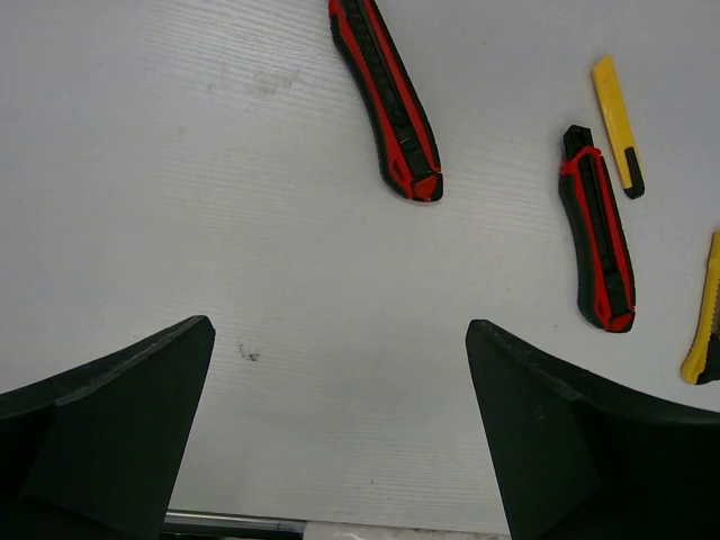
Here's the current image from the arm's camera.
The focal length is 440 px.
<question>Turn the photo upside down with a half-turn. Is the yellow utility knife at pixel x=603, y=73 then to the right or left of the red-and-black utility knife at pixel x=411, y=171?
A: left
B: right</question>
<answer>A: left</answer>
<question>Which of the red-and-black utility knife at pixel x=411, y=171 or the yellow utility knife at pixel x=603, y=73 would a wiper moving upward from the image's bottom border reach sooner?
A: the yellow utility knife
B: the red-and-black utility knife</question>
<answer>B: the red-and-black utility knife</answer>
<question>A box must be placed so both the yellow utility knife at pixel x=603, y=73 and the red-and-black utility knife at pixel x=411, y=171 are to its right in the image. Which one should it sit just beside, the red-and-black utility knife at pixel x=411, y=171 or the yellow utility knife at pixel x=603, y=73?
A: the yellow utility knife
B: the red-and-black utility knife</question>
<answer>B: the red-and-black utility knife</answer>
